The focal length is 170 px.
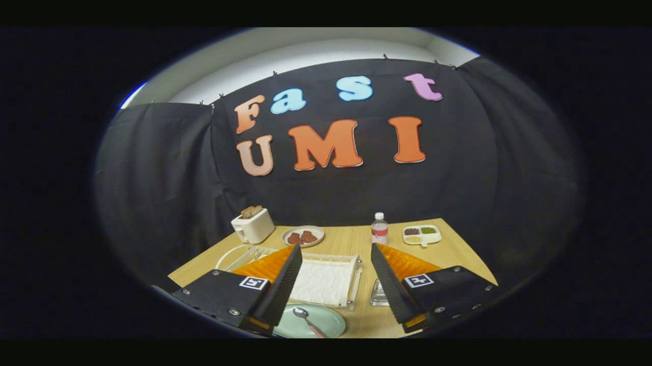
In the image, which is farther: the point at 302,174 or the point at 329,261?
the point at 302,174

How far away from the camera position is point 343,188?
85.0 centimetres

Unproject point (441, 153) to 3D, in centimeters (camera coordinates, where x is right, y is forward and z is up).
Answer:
(56.1, 68.8, 21.2)

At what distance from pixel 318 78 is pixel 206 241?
1.419 metres

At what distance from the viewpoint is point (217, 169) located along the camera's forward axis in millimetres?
1033

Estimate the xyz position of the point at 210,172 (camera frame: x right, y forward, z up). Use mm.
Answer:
(-886, 997, 146)

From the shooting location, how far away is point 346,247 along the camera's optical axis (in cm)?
64.2

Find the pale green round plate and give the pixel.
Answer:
(318, 323)

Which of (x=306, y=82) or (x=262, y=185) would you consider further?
(x=262, y=185)

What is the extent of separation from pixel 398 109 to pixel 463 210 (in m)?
0.725

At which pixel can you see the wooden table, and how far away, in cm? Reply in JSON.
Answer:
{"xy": [356, 239], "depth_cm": 68.4}

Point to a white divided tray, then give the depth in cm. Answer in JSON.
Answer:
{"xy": [422, 234], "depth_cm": 59.4}

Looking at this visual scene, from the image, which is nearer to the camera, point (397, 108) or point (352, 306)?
point (352, 306)

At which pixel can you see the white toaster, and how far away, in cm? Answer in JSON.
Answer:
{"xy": [252, 225], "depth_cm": 70.1}

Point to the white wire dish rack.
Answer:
(326, 279)

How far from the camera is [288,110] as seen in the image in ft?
2.576

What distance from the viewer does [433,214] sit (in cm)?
77.4

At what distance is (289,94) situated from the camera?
29.73 inches

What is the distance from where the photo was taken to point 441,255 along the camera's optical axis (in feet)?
1.471

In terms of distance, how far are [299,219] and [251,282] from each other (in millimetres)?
917

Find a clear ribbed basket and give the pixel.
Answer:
(379, 294)

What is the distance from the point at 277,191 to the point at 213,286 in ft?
3.046

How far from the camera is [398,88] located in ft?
2.084
